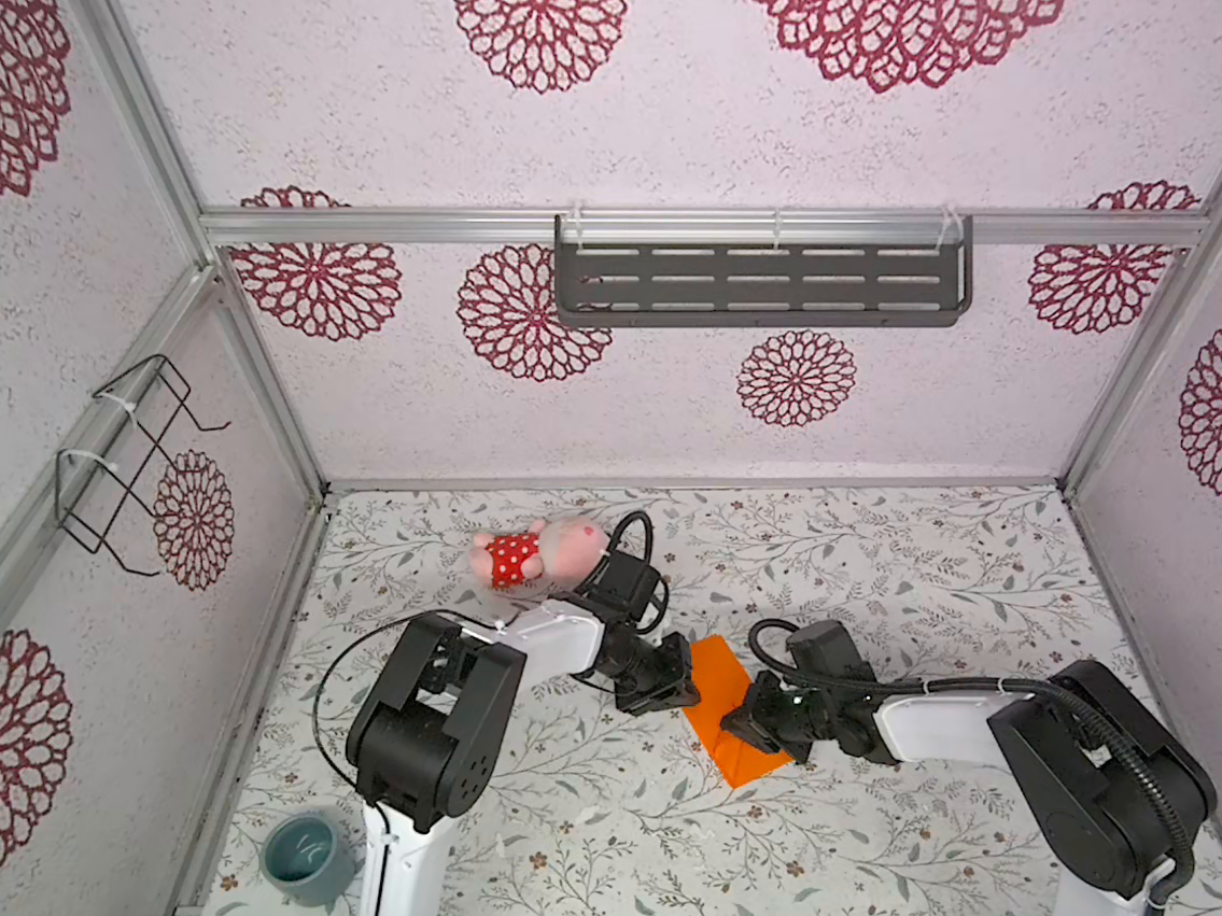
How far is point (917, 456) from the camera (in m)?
1.260
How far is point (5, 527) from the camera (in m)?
0.686
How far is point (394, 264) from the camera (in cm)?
100.3
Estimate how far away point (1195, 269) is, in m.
0.973
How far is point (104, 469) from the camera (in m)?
0.761
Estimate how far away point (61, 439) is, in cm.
75.5
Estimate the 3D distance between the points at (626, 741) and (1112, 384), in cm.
84.3
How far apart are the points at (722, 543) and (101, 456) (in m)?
0.751
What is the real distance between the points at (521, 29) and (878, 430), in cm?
71.6
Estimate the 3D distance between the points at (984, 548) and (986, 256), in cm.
40.7
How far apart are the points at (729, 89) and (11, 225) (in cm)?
68.6
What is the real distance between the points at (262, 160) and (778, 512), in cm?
79.4
